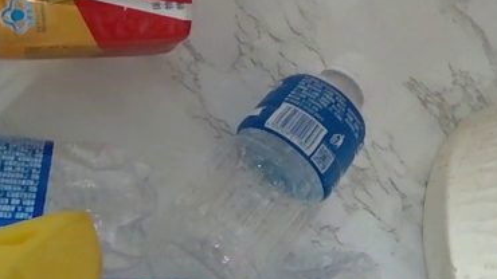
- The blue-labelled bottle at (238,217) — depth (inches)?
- 12.2 inches.
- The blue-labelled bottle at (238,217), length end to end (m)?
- 0.134 metres.
